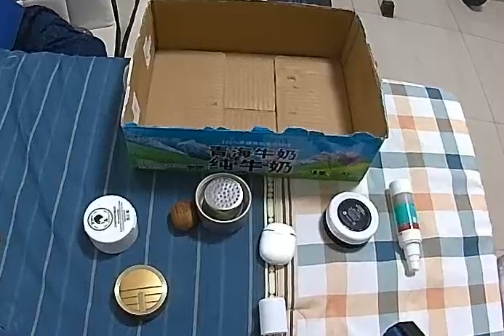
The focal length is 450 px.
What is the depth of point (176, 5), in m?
0.648
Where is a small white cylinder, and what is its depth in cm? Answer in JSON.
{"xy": [273, 318], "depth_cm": 50.2}
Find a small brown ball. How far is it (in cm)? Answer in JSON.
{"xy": [183, 216], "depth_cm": 56.8}
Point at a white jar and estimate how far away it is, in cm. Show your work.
Position in the image: (110, 225)
Endpoints: (95, 199), (127, 247)
Size in the image = √((127 − 95)² + (247 − 199)²) = 58 px
Actual size ≈ 7.4 cm
Depth = focal length × actual size ÷ size in the image = 450 × 7.4 ÷ 58 = 57.4 cm
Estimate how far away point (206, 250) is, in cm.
56.7
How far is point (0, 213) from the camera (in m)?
0.593
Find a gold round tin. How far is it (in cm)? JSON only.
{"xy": [142, 292], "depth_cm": 51.9}
